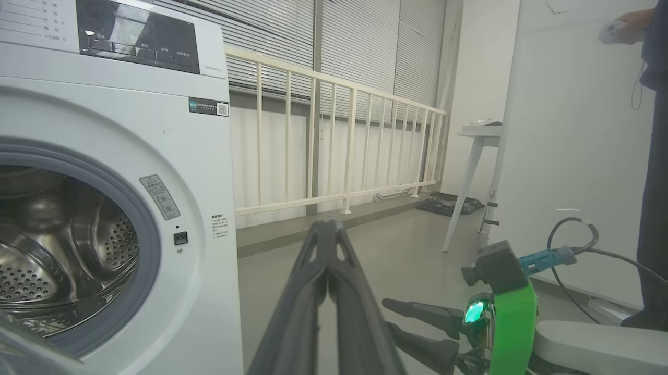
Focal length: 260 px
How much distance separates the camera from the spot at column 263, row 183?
Estimated at 145.9 centimetres.
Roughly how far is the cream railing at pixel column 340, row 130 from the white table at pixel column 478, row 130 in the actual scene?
76.2 centimetres or so.
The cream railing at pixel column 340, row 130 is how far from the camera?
Somewhere near 163.3 centimetres.
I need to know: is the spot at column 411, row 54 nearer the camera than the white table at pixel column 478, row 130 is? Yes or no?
no
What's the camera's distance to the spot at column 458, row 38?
Maybe 226.9 centimetres.
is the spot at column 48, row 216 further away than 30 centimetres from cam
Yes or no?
yes
